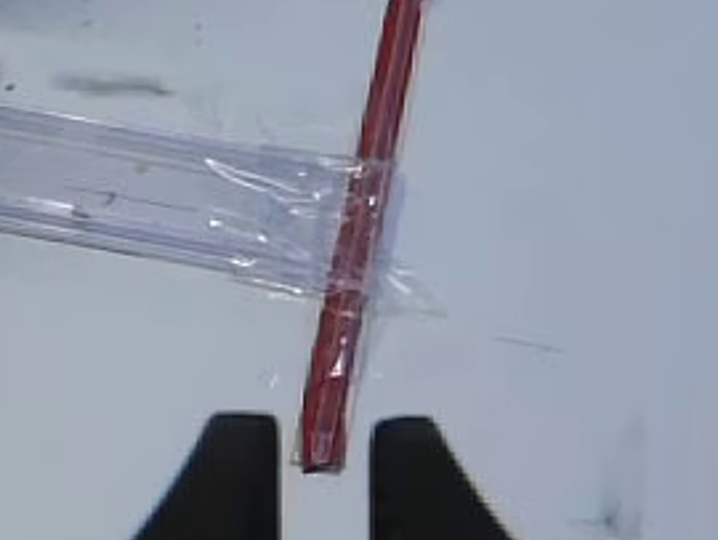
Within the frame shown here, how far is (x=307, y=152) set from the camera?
13.71 inches

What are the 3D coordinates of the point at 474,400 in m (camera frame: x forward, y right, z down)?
(0.315, 0.028, 0.031)

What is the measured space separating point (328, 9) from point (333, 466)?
0.140 m

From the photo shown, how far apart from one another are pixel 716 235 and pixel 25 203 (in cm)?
18.0

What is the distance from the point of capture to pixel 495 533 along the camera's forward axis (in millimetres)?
98

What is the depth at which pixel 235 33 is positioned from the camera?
0.367 m

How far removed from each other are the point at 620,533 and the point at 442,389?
0.168 ft

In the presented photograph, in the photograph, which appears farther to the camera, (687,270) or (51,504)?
(687,270)

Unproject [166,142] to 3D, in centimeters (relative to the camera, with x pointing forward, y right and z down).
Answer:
(34.6, -5.2, -3.4)

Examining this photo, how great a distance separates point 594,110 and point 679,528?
0.119m

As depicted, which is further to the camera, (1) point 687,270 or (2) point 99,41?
(2) point 99,41

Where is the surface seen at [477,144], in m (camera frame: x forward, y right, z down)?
(0.353, 0.032, -0.034)

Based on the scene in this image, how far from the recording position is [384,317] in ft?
1.064

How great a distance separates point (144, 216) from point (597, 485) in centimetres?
13.0

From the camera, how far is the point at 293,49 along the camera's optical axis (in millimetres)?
366

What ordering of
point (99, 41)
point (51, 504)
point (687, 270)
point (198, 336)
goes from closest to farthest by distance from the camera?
point (51, 504) → point (198, 336) → point (687, 270) → point (99, 41)

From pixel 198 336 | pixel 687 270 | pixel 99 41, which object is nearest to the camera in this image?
pixel 198 336

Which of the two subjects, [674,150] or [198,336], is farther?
[674,150]

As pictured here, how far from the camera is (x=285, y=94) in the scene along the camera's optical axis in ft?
1.173

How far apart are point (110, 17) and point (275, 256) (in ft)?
0.304

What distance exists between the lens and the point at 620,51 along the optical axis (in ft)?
1.228

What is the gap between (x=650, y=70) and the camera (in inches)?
14.63

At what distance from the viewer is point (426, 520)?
3.86 inches
